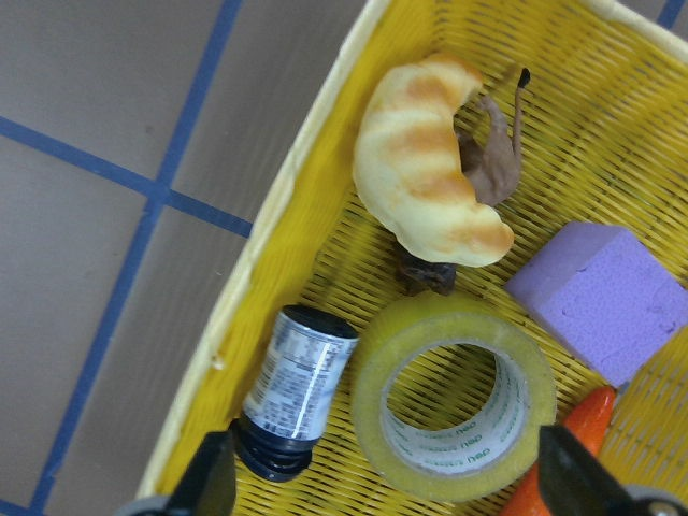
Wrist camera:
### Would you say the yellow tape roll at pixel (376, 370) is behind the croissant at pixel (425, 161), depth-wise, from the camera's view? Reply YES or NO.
YES.

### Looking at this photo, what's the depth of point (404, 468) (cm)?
About 28.1 cm.

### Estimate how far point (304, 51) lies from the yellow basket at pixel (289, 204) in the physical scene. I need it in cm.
About 10.4 cm.

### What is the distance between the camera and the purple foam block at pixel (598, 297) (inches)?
About 10.3 in.

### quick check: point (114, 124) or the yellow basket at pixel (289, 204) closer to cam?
The yellow basket at pixel (289, 204).

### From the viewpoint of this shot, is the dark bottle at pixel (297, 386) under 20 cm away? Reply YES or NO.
NO.

